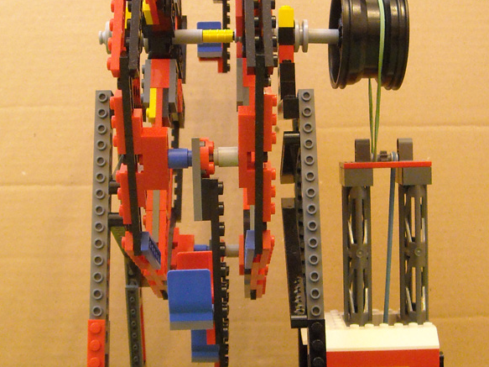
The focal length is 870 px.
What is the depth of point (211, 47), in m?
0.559
